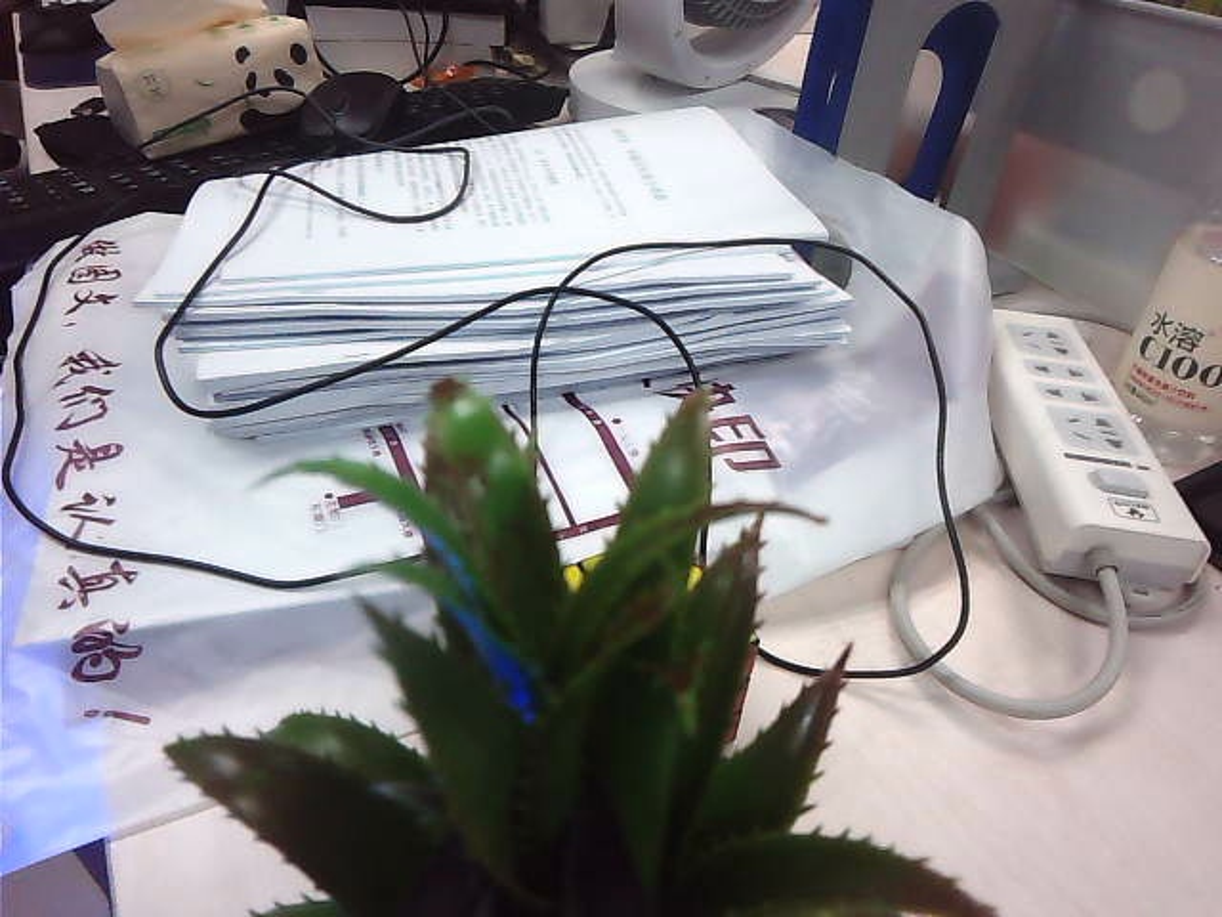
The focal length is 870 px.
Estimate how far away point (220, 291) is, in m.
0.384
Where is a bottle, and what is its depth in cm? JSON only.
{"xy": [1184, 365], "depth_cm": 42.5}
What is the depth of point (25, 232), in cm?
53.9
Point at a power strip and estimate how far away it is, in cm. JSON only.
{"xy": [1089, 449], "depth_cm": 39.0}
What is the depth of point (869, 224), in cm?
48.3
